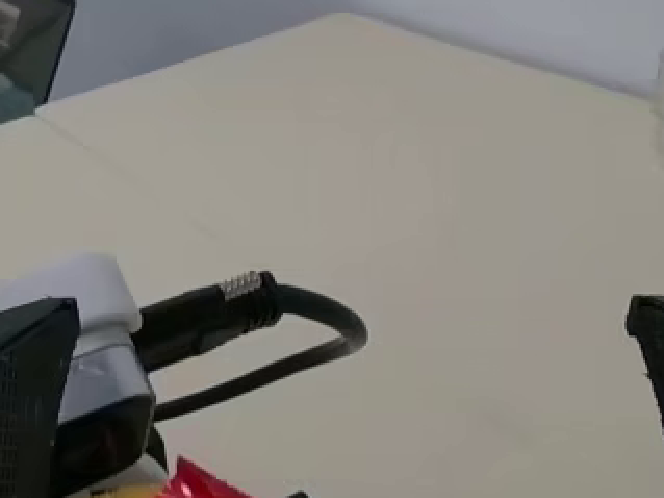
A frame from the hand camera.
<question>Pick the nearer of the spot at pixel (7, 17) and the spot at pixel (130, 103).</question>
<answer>the spot at pixel (130, 103)</answer>
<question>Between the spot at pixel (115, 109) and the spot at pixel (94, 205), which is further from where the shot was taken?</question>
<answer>the spot at pixel (115, 109)</answer>
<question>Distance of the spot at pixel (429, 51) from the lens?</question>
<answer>around 79.9 cm</answer>
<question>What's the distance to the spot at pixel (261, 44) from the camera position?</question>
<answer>around 84.7 cm</answer>
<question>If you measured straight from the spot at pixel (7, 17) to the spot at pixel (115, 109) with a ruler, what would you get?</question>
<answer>around 32.8 cm</answer>
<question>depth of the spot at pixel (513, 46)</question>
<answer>around 76.9 cm</answer>
